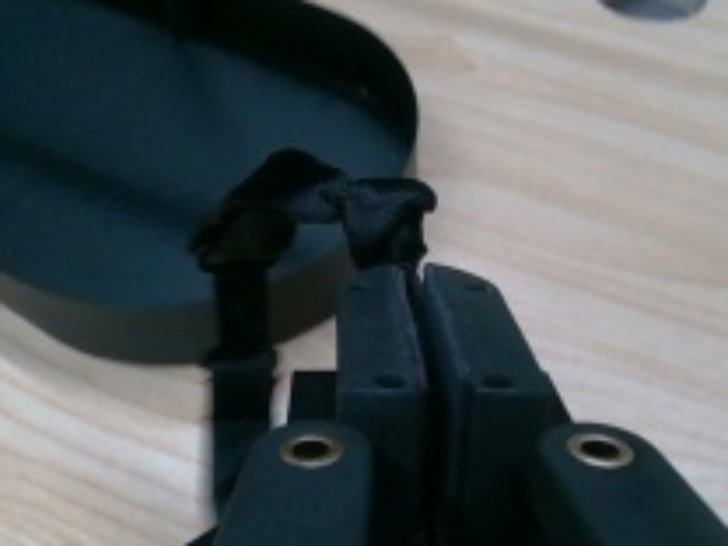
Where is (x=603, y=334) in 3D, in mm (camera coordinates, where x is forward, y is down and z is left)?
(226, 18, -71)

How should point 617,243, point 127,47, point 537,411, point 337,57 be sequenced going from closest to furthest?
point 537,411
point 617,243
point 337,57
point 127,47

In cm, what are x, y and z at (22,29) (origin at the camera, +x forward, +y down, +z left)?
(34.8, -11.1, 15.6)

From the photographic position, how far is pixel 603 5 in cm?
36.2

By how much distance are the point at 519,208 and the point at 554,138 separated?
0.040 m

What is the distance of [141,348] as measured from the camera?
0.217 m

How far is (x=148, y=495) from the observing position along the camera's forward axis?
0.653 feet

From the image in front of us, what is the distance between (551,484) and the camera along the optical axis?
0.068 m

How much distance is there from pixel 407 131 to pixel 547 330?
80 millimetres

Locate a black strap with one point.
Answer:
(299, 215)

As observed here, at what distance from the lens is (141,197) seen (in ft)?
0.890

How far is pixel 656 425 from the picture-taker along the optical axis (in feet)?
0.675

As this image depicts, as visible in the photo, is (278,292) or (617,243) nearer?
(278,292)

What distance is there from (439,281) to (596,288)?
15.1cm

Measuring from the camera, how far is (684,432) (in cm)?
20.4

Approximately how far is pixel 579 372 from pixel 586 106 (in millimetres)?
123

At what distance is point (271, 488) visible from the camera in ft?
0.214

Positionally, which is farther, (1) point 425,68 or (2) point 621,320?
(1) point 425,68
